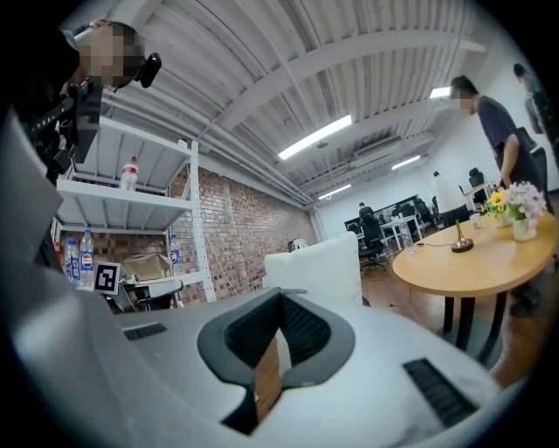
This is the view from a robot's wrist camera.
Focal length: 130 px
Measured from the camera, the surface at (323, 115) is 202.1 cm away.
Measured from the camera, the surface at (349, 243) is 45.3 cm away.
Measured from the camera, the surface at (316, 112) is 192.8 cm away.
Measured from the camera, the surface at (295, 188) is 370.1 cm away.
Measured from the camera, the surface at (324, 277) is 45.8 cm away.
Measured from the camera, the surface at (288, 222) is 368.9 cm away.
